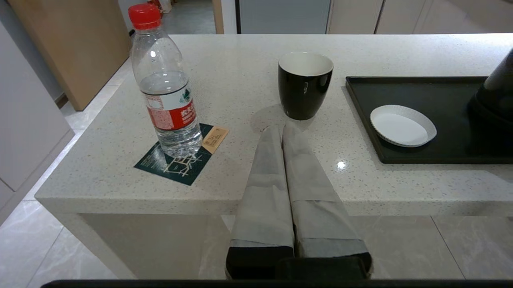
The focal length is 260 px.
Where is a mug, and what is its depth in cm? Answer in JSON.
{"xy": [305, 67], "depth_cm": 47.9}
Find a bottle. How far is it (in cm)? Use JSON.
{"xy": [161, 77], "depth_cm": 31.4}
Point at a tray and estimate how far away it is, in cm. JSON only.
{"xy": [469, 141], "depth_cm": 42.9}
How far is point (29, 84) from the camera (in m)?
1.478
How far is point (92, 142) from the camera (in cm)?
44.0
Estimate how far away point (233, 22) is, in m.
1.964
